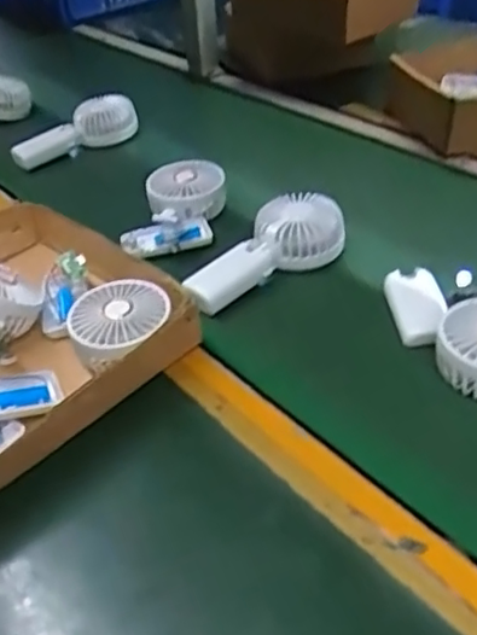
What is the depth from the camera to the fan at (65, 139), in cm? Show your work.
Edges: (10, 150), (136, 112)
Real size across the view ≈ 18.1 cm
Size in the image = sqrt((136 - 10)^2 + (150 - 112)^2) = 132 px
Focal length ≈ 710 px
Depth = focal length * real size / size in the image = 710 * 18.1 / 132 = 97.4 cm
